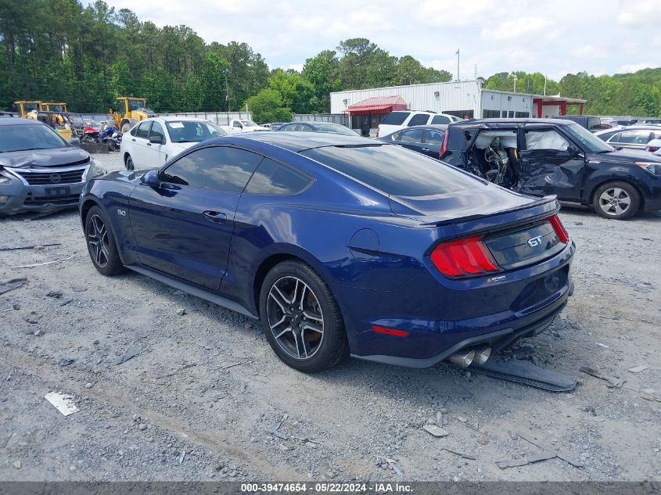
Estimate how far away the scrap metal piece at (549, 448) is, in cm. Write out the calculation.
Edge pixels: (517, 432), (582, 467)
True span: about 38.8 cm
Span in the image = sqrt((582 - 517)^2 + (467 - 432)^2) = 74 px
Focal length: about 520 px
Depth = focal length * true span / span in the image = 520 * 38.8 / 74 = 272.6 cm
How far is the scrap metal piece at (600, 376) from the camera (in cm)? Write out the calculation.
Edge pixels: (579, 370), (623, 385)
True span: about 31.6 cm
Span in the image = sqrt((623 - 579)^2 + (385 - 370)^2) = 46 px
Depth = focal length * true span / span in the image = 520 * 31.6 / 46 = 357.2 cm
